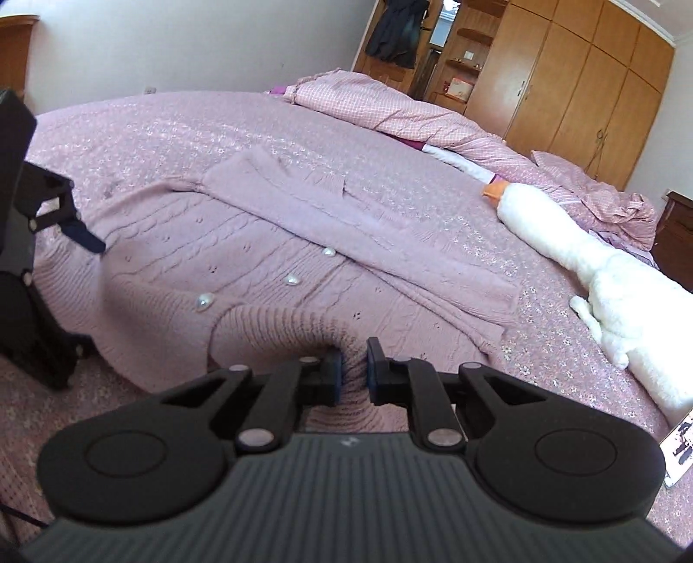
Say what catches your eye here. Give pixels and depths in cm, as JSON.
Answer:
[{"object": "wooden wardrobe", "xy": [584, 87], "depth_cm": 188.6}, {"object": "lilac knitted cardigan", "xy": [268, 260], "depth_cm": 31.5}, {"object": "white plush toy", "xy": [606, 282], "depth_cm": 42.9}, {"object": "bed", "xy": [130, 126], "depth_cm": 50.4}, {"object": "checked pink duvet", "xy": [389, 113], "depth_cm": 112.8}]

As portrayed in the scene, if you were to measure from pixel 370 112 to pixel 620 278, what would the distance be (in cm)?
101.3

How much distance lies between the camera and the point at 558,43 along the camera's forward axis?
181.7cm

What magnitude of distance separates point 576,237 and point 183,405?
0.71m

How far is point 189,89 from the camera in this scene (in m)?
1.78

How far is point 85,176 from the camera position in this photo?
322 mm

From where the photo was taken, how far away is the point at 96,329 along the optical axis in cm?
17.2

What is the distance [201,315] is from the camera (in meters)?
0.15

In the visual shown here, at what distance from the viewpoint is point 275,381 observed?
8.1cm

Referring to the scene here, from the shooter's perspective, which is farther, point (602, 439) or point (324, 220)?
point (324, 220)

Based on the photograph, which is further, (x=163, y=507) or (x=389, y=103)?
(x=389, y=103)

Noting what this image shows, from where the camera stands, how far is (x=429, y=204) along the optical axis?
634mm

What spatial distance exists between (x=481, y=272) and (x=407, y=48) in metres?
3.16

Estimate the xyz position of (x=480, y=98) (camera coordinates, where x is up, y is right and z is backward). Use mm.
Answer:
(1529, 1147, -2407)

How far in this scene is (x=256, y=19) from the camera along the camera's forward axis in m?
1.80

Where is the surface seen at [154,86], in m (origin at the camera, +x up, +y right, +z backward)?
(1.167, -1.255, -1.519)

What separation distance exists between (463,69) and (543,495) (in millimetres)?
3459

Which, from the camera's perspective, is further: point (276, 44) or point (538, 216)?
point (276, 44)
